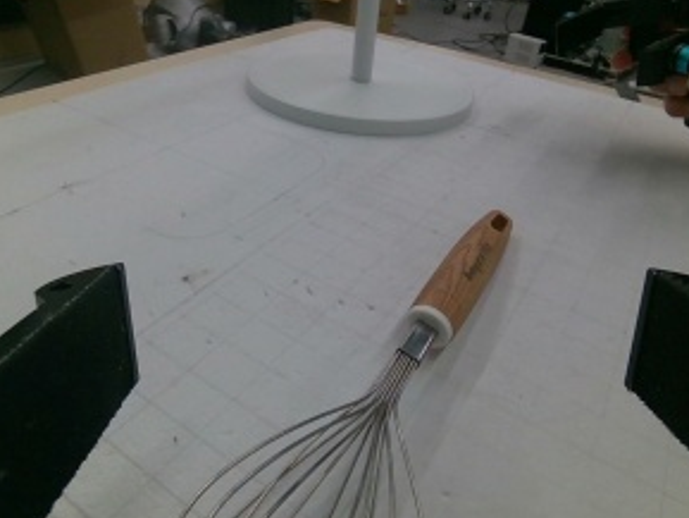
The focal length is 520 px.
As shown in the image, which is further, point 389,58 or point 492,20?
point 492,20

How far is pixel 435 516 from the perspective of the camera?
16.5cm

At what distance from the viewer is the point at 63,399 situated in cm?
7.0

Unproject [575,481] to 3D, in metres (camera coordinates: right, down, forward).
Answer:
(0.080, 0.077, 0.181)

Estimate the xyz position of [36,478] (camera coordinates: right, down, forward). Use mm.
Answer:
(-39, 28, 64)

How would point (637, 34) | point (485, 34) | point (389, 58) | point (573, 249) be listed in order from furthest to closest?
point (485, 34) → point (389, 58) → point (637, 34) → point (573, 249)

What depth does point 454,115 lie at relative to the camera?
429 millimetres

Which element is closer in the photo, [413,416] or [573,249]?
[413,416]

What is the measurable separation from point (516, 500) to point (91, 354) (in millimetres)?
150

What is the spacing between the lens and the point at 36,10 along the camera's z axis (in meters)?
1.938

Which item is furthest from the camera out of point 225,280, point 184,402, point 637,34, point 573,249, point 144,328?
point 637,34

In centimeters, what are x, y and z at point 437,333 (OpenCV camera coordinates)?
(3.7, 3.0, 21.0)

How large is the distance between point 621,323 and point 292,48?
464 mm

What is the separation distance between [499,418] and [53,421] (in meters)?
0.169

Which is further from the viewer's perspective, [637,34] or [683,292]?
[637,34]

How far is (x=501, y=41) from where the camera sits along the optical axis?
3.226m

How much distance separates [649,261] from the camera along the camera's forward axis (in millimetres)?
300

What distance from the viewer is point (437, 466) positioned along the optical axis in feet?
0.590

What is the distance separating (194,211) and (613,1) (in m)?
0.335

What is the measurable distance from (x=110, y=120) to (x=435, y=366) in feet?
1.024

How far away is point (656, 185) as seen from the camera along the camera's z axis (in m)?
0.384

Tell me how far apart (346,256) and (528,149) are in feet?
0.722

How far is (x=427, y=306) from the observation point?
21.0 cm
